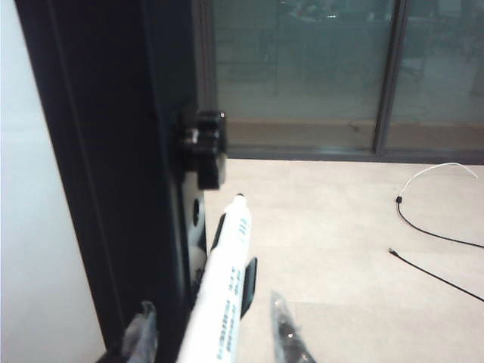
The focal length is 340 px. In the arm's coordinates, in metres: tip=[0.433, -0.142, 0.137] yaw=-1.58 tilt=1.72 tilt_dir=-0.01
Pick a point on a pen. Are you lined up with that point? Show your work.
Pen: pixel (222, 294)
Spot straight below the gripper: (214, 317)
Gap right in the image ≈ 0.002 m
Gap up in the image ≈ 0.009 m
Image right, in the arm's axes = (cos(yaw), sin(yaw)) = (cos(-1.58), sin(-1.58)) = (-0.009, -1.000)
Image up, in the arm's axes = (-sin(yaw), cos(yaw)) = (1.000, -0.009)
Move = gap right * image right + gap up * image up = 0.002 * (-0.009, -1.000) + 0.009 * (1.000, -0.009) = (0.009, -0.002) m
Target = tip + move = (0.433, -0.142) + (0.009, -0.002) = (0.442, -0.144) m
Length of the move = sqrt(0.009^2 + (-0.002)^2) = 0.009 m
Lined up (within 0.02 m)? 0.009 < 0.02, so yes
